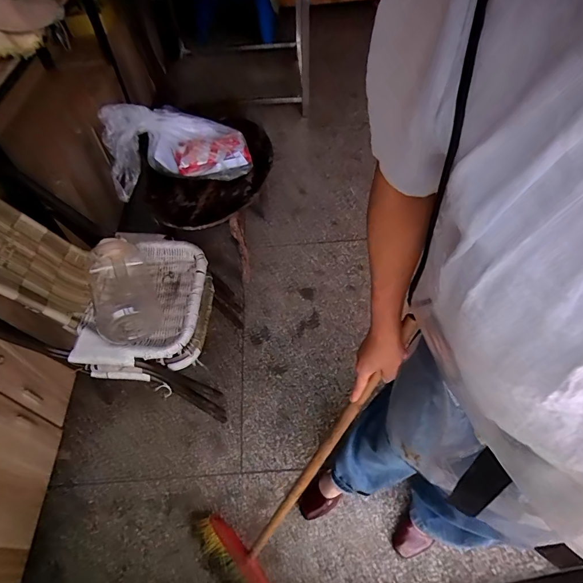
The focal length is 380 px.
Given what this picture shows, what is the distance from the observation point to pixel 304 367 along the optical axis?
1.300 m

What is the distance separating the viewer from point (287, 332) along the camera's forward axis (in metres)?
1.377

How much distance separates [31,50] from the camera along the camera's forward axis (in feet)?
3.505

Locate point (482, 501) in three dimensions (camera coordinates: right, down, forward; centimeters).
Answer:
(19.0, 21.0, 37.8)

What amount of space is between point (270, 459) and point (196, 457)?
225 millimetres

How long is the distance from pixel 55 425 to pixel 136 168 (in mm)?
797

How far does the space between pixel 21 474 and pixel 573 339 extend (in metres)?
1.149

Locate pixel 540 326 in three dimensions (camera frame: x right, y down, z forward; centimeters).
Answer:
(12.7, 1.8, 19.3)

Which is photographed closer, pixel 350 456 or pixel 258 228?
pixel 350 456

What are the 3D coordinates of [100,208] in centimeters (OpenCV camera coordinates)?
(-69.0, -30.1, 134.8)

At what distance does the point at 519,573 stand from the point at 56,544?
120.7 centimetres

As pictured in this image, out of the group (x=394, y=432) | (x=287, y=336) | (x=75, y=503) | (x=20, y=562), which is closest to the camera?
(x=394, y=432)

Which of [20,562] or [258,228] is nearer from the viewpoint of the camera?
[20,562]

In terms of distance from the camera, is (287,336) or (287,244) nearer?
(287,336)

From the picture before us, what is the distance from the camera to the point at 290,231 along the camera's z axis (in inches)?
65.84

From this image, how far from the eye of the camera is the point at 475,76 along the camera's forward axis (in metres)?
0.173

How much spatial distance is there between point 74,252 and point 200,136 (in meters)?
0.550

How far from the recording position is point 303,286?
4.930ft

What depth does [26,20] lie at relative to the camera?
1.076 m

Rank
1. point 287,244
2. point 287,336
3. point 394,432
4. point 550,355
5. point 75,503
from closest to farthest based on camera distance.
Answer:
point 550,355
point 394,432
point 75,503
point 287,336
point 287,244

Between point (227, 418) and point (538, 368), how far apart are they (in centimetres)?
111.2

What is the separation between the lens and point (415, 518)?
971mm

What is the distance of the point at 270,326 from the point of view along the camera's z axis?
1.394 meters
